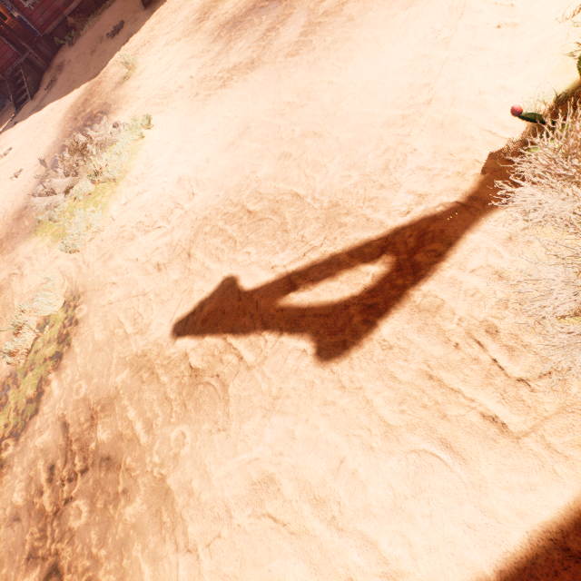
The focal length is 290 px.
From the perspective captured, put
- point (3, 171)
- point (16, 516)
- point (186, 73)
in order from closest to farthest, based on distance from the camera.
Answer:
point (16, 516) < point (186, 73) < point (3, 171)

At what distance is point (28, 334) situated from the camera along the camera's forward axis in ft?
11.2

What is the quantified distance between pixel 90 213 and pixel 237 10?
4515 millimetres

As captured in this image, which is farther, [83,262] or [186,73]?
[186,73]

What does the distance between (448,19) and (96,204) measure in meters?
4.69

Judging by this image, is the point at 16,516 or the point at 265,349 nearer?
the point at 265,349

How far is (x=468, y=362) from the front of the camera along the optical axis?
54.8 inches

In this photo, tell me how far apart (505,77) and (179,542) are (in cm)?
360

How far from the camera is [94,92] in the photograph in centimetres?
752

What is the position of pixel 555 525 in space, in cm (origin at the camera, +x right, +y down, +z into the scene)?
(97, 86, 106)

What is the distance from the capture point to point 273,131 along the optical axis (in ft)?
9.93

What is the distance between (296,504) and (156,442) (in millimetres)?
1122

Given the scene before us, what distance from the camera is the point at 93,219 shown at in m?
4.11

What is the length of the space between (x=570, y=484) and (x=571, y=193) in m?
1.16

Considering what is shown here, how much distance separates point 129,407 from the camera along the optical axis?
2.27 metres

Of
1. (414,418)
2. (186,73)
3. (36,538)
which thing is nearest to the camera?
(414,418)

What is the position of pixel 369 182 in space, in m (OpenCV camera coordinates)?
(0.58, -0.80, 2.15)

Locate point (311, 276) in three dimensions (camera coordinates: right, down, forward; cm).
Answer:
(15, -10, 203)

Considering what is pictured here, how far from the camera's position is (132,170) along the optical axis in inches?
166

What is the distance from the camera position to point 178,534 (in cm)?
168

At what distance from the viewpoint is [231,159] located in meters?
3.18

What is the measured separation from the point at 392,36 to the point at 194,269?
9.48ft

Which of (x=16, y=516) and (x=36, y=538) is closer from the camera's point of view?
(x=36, y=538)
